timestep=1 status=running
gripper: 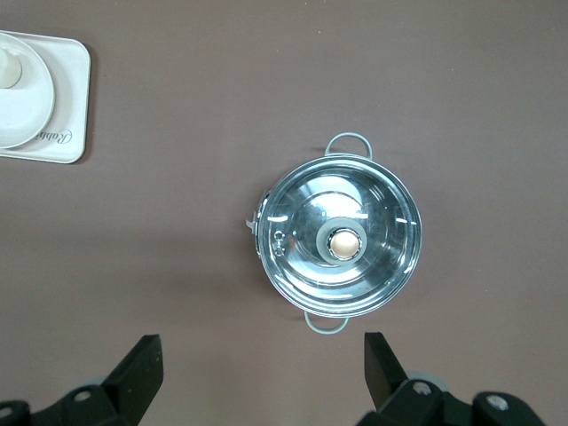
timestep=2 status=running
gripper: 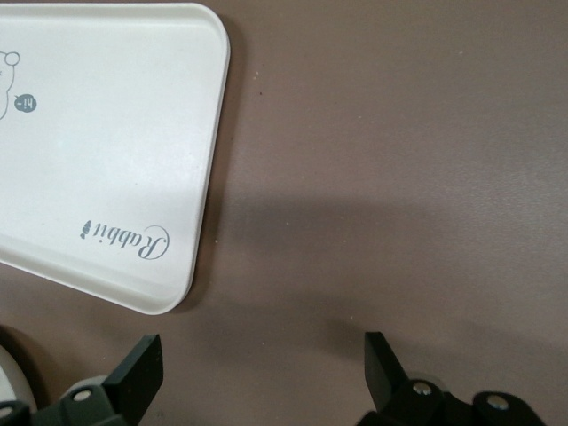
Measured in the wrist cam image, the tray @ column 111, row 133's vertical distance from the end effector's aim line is 11.1 centimeters up.
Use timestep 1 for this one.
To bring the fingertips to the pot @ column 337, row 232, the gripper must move 8.1 centimeters to the right, 0.3 centimeters up and 28.6 centimeters forward.
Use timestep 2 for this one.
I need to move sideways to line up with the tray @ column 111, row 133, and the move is 12.7 centimeters to the left.
